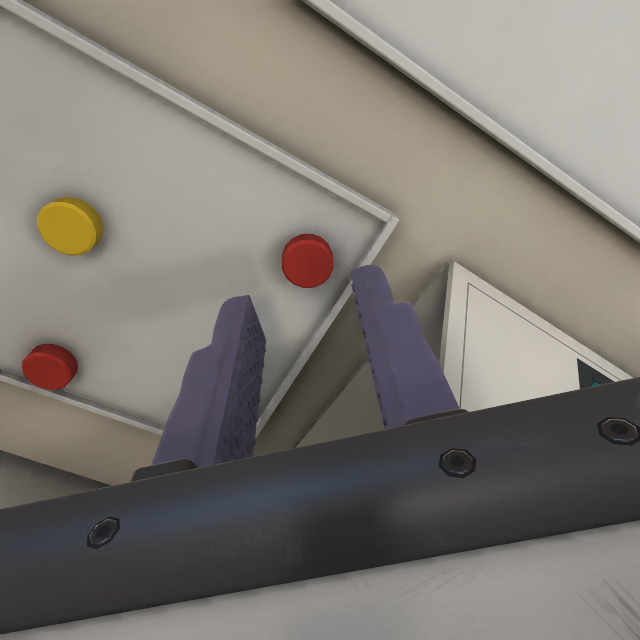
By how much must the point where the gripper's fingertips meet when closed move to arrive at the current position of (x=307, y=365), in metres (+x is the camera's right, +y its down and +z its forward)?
(-0.002, 0.028, 0.073)

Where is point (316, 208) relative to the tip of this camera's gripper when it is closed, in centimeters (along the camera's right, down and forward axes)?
(0.3, -4.1, 2.6)

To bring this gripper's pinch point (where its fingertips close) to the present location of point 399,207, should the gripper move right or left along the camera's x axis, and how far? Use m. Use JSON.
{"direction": "right", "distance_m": 0.038}

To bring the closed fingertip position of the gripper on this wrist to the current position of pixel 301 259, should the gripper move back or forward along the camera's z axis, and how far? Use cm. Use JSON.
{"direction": "forward", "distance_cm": 2.7}

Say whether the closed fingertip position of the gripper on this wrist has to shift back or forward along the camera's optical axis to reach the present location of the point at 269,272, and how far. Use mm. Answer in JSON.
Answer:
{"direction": "forward", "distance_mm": 40}

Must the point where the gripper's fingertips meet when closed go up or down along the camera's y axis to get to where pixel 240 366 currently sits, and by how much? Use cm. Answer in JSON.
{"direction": "down", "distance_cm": 1.7}

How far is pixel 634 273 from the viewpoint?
205 mm

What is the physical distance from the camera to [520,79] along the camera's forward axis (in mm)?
158

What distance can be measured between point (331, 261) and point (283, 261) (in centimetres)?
2.0

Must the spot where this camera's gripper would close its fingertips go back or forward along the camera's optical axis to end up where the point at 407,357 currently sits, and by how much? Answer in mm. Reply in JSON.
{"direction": "back", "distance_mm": 54}

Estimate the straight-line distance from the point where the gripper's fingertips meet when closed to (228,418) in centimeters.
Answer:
6.1

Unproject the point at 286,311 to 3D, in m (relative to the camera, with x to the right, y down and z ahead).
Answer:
(-0.016, -0.004, 0.203)

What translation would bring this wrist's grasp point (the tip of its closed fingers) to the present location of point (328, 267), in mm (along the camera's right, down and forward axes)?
(8, -17, 29)

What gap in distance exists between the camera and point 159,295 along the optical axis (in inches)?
7.73

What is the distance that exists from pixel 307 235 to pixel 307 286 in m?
0.021

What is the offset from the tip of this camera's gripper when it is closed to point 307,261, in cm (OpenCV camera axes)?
(0.0, -1.9, 2.8)

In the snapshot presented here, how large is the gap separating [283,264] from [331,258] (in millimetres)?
20

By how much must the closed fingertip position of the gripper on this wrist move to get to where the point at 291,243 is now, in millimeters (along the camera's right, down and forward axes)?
(-7, -26, 26)

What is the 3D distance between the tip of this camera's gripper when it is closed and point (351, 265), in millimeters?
48

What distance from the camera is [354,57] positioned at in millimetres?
157
